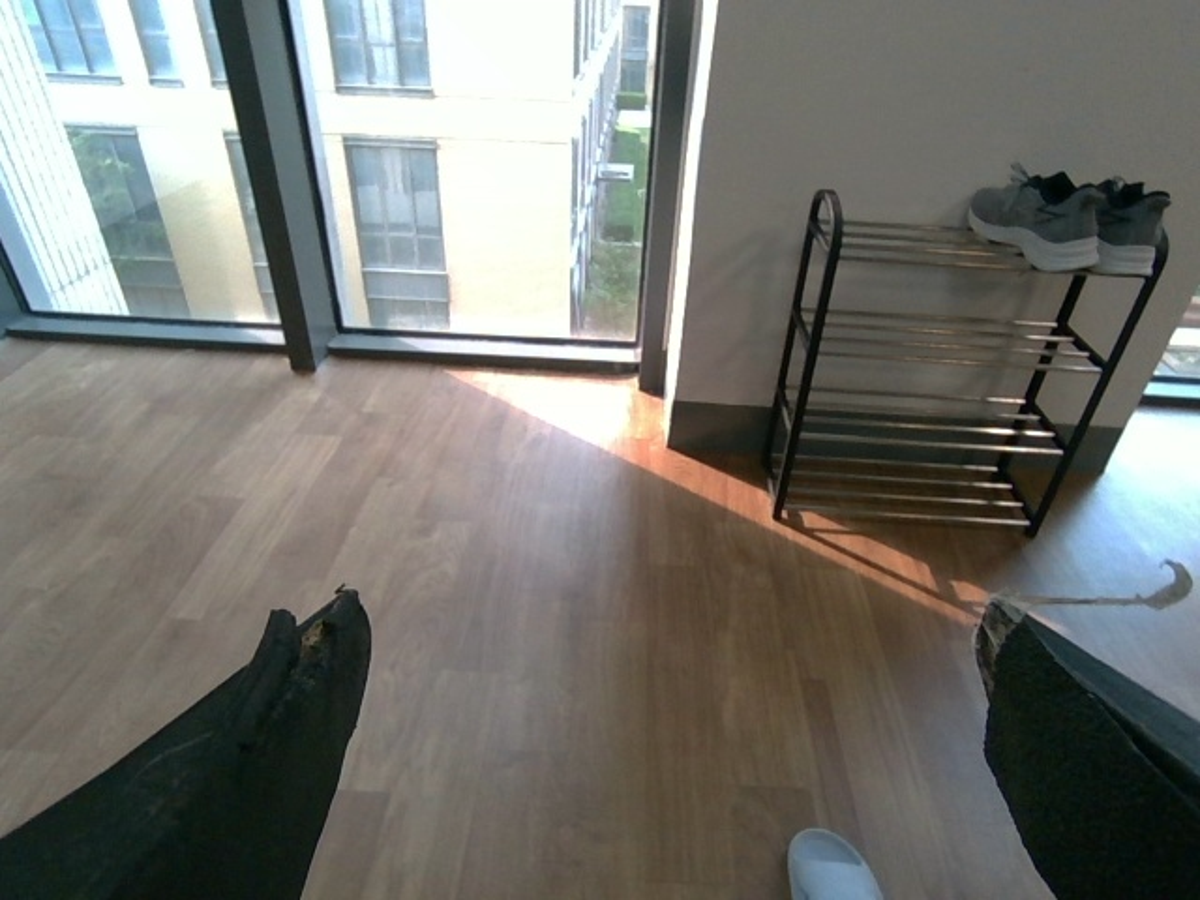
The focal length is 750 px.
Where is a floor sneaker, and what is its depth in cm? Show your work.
Location: (1043, 216)
Endpoints: (971, 208), (1098, 229)
Apparent size = sqrt((1098 - 971)^2 + (229 - 208)^2) = 129 px
Real size: about 18.4 cm
Distance = focal length * real size / apparent size = 750 * 18.4 / 129 = 107.0 cm
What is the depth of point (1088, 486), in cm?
132.4
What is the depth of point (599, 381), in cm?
165.0
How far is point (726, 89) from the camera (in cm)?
106.9
